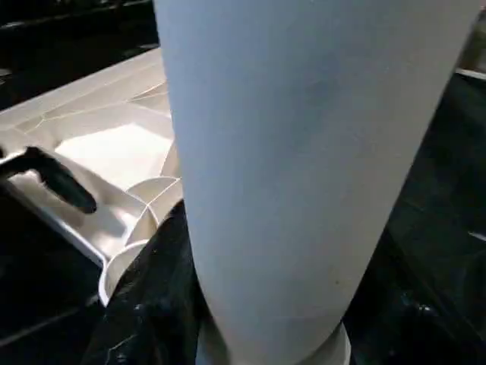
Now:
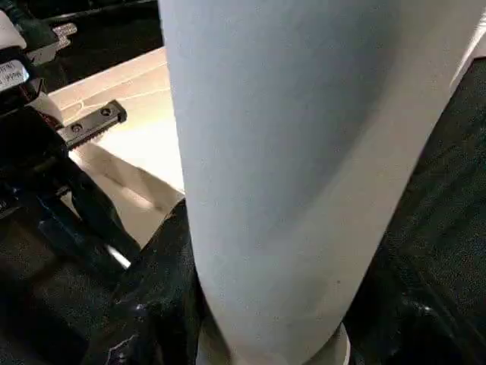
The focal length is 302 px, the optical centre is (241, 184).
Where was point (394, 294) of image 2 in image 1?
on the gripper
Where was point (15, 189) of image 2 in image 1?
out of view
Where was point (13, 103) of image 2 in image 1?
out of view
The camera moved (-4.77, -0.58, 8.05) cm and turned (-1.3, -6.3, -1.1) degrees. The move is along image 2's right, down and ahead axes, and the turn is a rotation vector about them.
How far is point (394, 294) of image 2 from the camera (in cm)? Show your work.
Match in image 1: it moves with the camera, so can't triangulate
Estimated depth ≈ 6.5 cm
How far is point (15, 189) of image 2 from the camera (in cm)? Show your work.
Match in image 1: out of view, so can't triangulate
Estimated depth ≈ 17.9 cm
